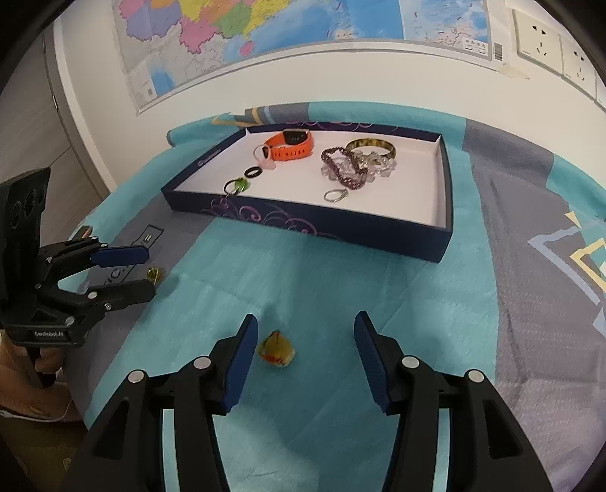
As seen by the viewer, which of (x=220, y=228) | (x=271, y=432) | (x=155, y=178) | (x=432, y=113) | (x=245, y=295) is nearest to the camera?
(x=271, y=432)

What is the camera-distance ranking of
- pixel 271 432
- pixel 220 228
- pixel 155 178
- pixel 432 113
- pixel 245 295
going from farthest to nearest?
pixel 155 178 > pixel 432 113 > pixel 220 228 > pixel 245 295 > pixel 271 432

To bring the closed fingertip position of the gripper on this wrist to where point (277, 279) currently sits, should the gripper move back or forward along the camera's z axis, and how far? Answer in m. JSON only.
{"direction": "forward", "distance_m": 0.030}

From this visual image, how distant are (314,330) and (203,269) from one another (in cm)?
10.6

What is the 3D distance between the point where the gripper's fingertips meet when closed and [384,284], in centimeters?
5.5

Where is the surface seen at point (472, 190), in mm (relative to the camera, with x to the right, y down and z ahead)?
(174, -73, 188)

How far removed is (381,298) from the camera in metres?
0.136

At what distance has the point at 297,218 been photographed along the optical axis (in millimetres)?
172

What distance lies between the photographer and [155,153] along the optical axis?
62.6 centimetres

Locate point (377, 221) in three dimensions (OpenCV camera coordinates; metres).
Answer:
(0.046, -0.025, 0.141)

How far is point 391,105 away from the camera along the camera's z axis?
0.915ft

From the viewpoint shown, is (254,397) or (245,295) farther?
(245,295)

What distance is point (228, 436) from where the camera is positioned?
3.74 inches

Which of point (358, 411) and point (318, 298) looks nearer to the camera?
point (358, 411)

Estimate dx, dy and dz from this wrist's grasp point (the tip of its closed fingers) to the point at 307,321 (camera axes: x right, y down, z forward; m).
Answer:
(0.000, -0.001, 0.006)

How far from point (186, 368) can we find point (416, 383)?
0.079 metres

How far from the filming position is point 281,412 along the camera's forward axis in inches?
4.03

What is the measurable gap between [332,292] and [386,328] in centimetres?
4.1

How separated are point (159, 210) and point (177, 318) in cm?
18.7

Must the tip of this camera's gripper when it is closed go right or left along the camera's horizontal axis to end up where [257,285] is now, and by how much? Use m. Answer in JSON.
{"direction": "left", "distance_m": 0.034}

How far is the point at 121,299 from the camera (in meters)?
0.119

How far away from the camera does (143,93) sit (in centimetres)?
43.5

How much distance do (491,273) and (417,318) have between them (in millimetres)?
73

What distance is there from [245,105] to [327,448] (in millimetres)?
526

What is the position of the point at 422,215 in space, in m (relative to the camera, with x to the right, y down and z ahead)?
(0.099, -0.039, 0.176)

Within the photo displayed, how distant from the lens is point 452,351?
0.342 ft

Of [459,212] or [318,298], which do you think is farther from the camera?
[459,212]
